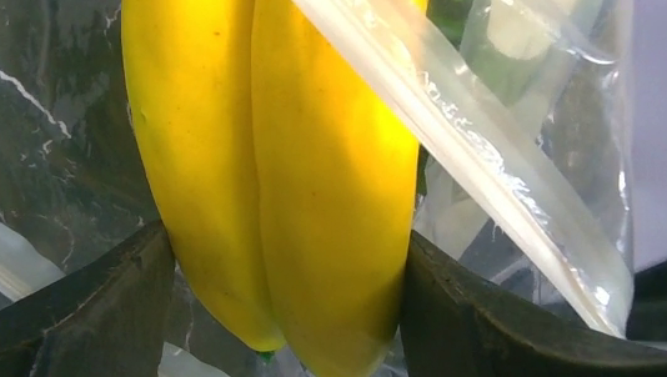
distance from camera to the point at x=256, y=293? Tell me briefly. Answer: 12.8 centimeters, roughly.
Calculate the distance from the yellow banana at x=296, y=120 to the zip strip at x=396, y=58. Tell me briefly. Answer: Just about 2.2 centimeters.
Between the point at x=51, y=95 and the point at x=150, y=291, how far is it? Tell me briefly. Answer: Approximately 9.0 centimeters.
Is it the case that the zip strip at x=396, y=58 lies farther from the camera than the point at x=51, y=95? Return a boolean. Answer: false
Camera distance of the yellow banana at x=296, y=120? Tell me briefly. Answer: Maybe 10.2 centimeters.
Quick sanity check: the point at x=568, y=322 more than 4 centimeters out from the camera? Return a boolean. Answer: true
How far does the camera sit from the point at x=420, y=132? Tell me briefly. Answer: Depth: 10.2 centimeters.
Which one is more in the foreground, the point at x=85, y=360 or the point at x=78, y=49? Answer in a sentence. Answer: That would be the point at x=85, y=360.
